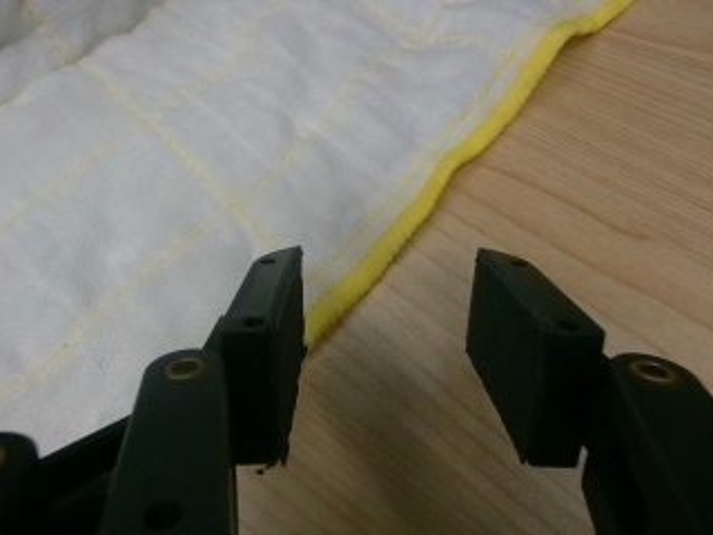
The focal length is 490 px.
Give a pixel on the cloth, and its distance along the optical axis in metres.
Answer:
(145,190), 0.143 metres

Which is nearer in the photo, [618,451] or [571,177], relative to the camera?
[618,451]

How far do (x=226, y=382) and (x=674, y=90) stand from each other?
0.565 ft

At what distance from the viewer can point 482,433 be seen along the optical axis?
11.0 cm

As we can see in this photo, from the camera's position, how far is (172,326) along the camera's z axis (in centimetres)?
12.1

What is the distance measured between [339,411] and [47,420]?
0.07 m

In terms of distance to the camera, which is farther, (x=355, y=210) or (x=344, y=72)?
(x=344, y=72)

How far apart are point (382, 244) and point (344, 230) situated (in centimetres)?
1.1

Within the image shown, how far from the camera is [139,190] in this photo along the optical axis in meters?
0.14

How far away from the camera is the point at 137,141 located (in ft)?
0.50

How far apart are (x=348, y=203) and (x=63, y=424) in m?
0.09

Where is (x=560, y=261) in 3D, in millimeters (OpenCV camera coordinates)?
(54, -1, 131)

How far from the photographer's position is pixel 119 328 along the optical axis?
4.76 inches

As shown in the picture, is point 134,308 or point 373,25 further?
point 373,25

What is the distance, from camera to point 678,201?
0.459ft

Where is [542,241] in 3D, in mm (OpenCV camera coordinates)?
(51, -7, 134)

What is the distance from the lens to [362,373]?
11.6 cm

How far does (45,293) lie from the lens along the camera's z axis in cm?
12.6
